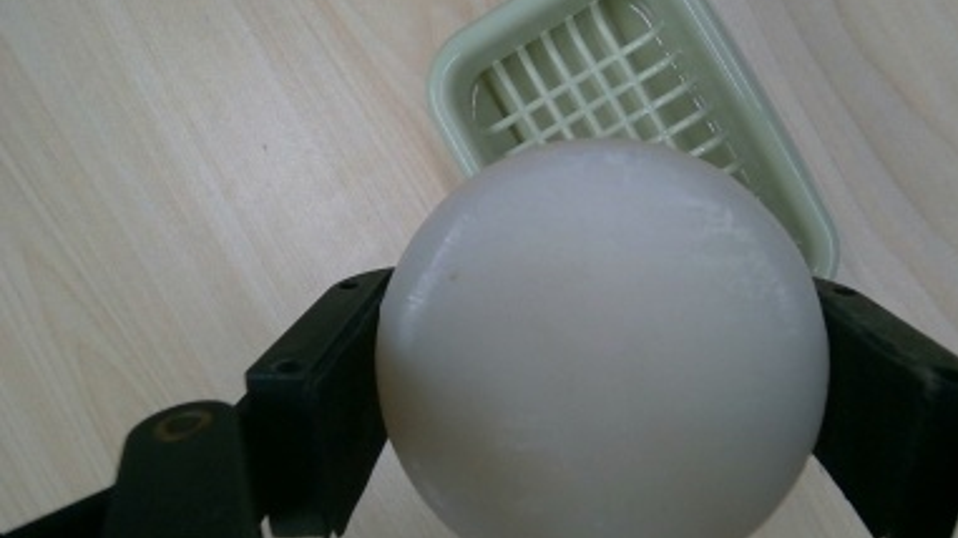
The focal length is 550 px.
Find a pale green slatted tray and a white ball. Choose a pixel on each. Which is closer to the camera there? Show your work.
Pale green slatted tray: pixel (602, 59), depth ≈ 17.7 cm
White ball: pixel (604, 365), depth ≈ 7.2 cm
Depths: 7.2 < 17.7
Closer: white ball
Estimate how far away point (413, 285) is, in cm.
7.5
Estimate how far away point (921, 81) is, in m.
0.181
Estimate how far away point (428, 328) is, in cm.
7.4
